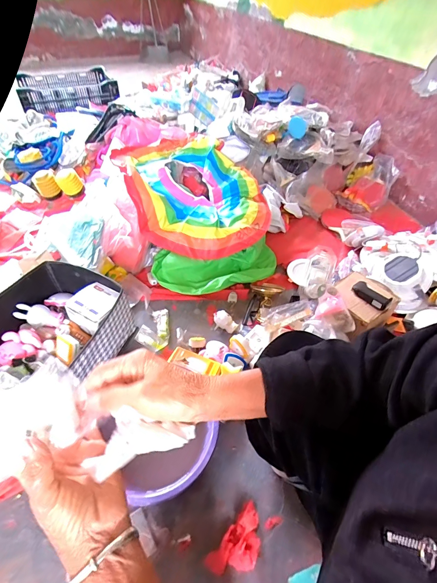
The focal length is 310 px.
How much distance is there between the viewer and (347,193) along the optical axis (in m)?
1.408

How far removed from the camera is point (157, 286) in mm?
1051

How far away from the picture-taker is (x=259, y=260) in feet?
3.521

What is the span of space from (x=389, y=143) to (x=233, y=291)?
3.650ft

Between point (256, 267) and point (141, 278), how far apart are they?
420 millimetres

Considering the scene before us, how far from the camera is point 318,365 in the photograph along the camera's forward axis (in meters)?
0.317

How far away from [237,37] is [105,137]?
1.349 meters

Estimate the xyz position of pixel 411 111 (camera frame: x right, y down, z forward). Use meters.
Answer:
(0.881, -0.820, 1.399)

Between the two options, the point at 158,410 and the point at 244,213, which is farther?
the point at 244,213

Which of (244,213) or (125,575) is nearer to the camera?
(125,575)

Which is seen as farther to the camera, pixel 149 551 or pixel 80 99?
pixel 80 99

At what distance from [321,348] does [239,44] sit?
95.43 inches

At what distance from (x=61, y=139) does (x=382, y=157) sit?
1.611 metres

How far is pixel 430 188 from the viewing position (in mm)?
1367

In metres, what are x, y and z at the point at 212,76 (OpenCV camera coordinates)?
(-0.043, -1.525, 2.177)

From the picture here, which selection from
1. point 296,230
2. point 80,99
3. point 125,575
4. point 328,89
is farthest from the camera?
point 80,99

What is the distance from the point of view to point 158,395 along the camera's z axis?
268mm

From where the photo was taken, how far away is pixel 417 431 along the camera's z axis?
244 millimetres

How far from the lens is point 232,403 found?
291 millimetres

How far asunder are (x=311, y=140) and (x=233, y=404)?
4.522 ft

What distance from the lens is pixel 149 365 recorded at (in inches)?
11.32

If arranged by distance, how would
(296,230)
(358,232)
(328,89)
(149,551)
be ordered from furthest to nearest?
(328,89) > (296,230) > (358,232) > (149,551)

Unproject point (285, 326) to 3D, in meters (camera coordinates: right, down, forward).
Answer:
(0.192, 0.099, 0.873)
